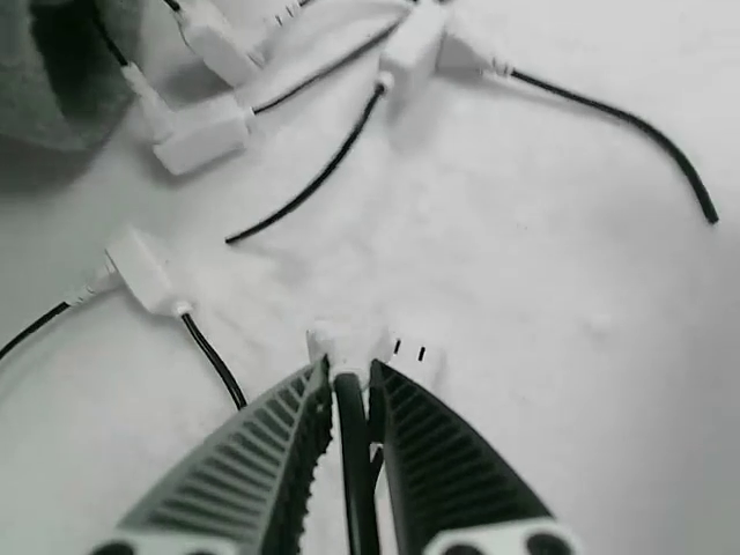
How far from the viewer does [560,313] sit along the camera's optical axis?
0.240 metres

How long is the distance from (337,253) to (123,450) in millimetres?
155

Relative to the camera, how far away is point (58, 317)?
0.288 m

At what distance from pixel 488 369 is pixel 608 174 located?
104mm

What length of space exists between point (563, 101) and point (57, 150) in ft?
0.872

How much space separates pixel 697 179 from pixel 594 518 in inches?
6.15

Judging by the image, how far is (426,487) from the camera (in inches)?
3.66

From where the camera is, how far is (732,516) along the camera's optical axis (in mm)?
224

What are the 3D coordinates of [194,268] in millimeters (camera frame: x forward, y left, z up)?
(274, 86, 1)

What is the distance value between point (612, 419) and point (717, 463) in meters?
0.046

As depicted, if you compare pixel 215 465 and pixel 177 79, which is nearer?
pixel 215 465

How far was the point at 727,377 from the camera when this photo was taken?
0.742 ft

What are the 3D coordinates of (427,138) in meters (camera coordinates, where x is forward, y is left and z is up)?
(0.255, -0.033, 0.064)

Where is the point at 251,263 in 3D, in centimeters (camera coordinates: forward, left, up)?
(26.8, 5.5, 0.4)

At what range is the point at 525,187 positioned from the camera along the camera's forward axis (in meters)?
0.245

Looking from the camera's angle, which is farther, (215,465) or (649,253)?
(649,253)

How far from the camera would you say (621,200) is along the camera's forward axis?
0.237m

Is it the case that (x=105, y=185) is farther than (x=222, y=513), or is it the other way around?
(x=105, y=185)

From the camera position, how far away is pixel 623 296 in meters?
0.235

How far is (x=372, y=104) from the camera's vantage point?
0.259 m

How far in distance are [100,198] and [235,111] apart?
0.091 meters
